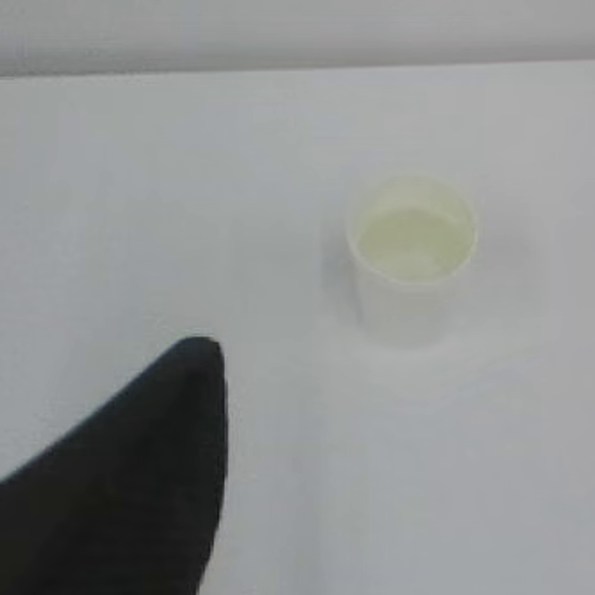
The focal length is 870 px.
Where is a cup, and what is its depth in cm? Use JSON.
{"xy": [414, 227], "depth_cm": 48.4}
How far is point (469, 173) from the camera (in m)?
0.595
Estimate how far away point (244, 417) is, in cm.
47.0
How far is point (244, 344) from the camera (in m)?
0.499
